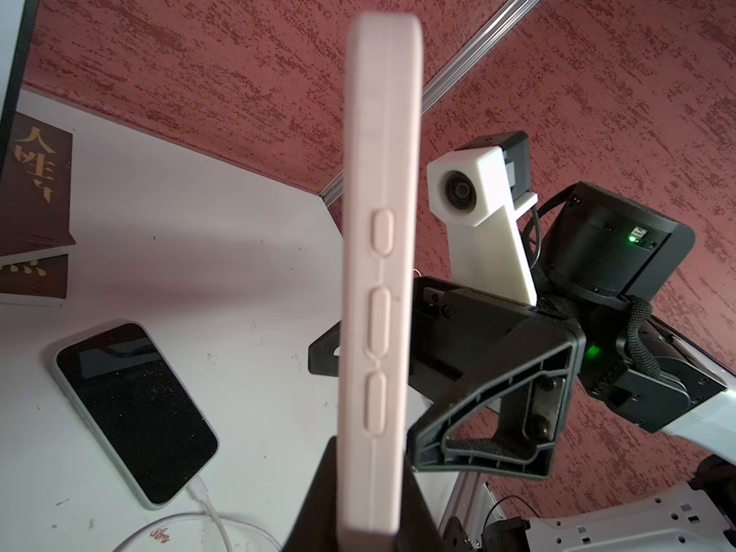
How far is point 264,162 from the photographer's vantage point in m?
0.697

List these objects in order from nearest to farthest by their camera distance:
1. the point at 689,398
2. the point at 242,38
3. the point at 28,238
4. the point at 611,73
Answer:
the point at 689,398
the point at 28,238
the point at 242,38
the point at 611,73

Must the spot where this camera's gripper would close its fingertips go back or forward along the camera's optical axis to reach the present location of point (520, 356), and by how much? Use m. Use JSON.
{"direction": "forward", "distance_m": 0.031}

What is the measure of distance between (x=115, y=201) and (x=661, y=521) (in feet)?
2.287

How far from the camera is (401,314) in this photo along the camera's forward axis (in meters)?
0.050

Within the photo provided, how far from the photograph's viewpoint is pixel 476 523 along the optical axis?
60.2cm

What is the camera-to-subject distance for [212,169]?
546 millimetres

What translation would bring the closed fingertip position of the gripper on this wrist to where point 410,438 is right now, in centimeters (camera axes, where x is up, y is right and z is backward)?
(-0.2, 1.6, -1.1)

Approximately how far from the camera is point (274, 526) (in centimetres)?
31.6

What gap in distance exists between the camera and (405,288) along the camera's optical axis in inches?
1.97

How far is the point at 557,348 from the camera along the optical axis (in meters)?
0.126

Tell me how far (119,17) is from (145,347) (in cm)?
37.9

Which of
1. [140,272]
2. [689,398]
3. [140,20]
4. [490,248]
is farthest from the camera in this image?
[140,20]

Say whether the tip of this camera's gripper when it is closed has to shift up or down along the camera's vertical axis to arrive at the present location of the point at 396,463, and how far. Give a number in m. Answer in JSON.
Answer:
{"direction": "up", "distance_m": 0.019}

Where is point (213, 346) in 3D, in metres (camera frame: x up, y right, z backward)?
(-0.079, -0.185, -0.368)

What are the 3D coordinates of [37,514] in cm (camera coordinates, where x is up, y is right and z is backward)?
(-14.8, -22.0, -20.3)

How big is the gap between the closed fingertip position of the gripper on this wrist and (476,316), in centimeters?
9.8

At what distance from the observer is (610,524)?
35.9 cm

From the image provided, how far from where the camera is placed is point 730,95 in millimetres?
544

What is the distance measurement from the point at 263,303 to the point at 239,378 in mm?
124

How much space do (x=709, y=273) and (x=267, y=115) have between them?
852 millimetres

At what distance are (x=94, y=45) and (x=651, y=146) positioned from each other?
2.971 feet

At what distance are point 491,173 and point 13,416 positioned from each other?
0.347 m

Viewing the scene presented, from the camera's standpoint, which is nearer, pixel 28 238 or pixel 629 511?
pixel 28 238

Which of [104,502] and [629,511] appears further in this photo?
[629,511]

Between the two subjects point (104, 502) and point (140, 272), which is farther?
point (140, 272)

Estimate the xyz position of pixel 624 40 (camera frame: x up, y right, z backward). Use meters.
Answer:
(0.432, 0.503, -0.609)
